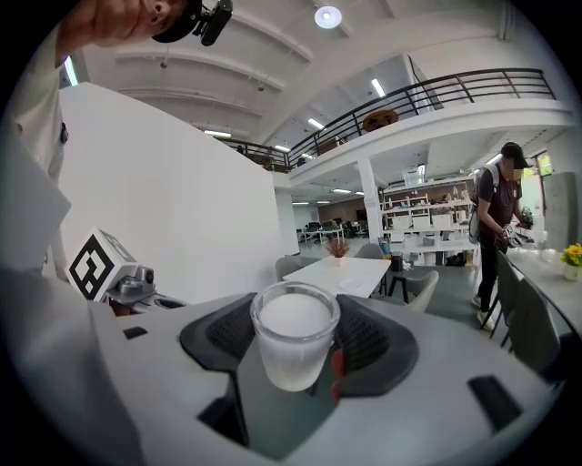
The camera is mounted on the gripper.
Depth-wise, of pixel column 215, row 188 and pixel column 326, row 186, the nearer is pixel column 215, row 188.
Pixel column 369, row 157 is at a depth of 2.5 metres.
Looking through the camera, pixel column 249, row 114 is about 5.0 metres away.
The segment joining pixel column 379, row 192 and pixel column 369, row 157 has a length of 0.8 metres.
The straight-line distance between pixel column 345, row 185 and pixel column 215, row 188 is 5.6 metres.
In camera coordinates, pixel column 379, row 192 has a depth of 2.6 metres.
